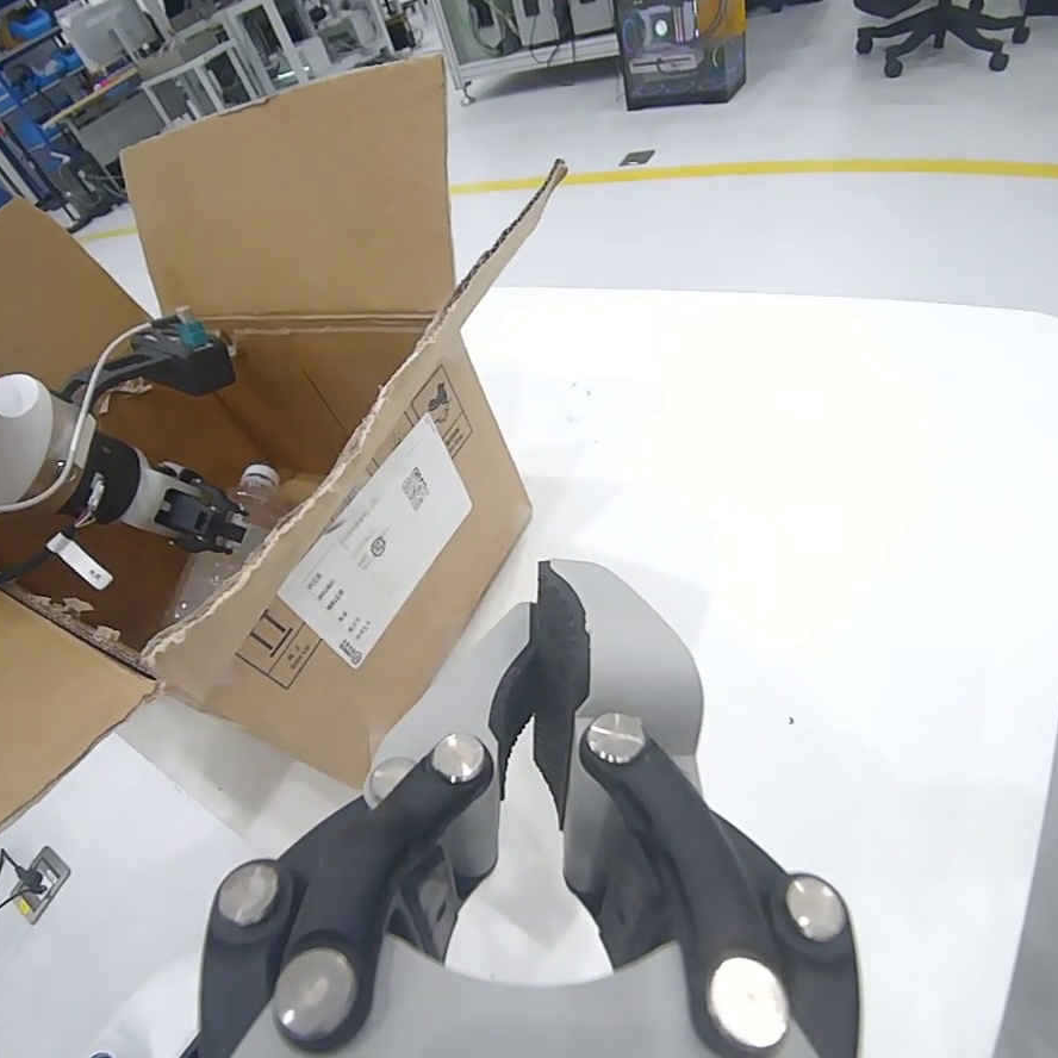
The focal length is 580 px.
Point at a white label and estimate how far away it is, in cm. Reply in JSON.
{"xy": [389, 535], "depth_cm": 30.1}
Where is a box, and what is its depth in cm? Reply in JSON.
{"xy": [298, 216], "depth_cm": 32.8}
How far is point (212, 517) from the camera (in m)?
0.396
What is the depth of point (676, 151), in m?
2.096
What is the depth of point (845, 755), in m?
0.293
